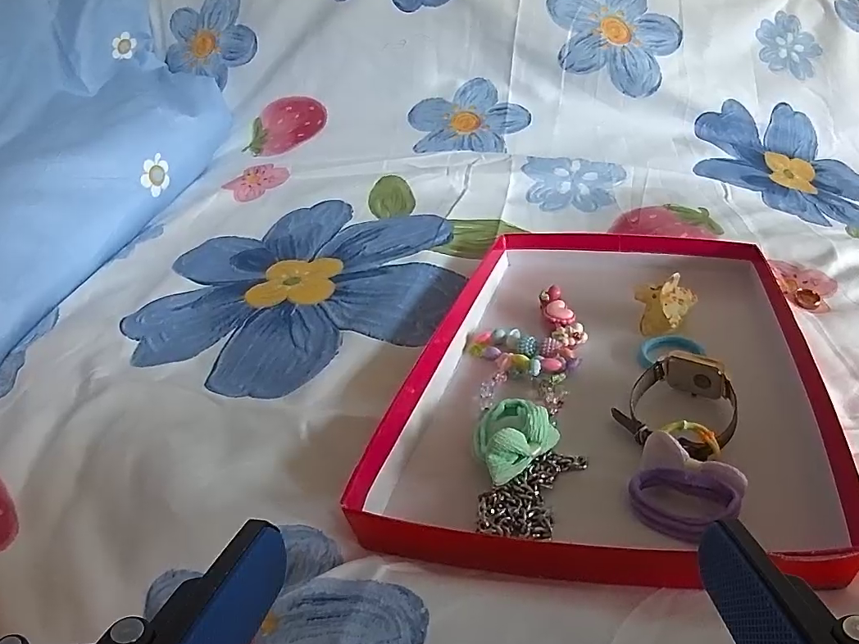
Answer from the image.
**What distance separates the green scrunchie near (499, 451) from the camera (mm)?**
219 mm

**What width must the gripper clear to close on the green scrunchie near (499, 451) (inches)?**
1.5 in

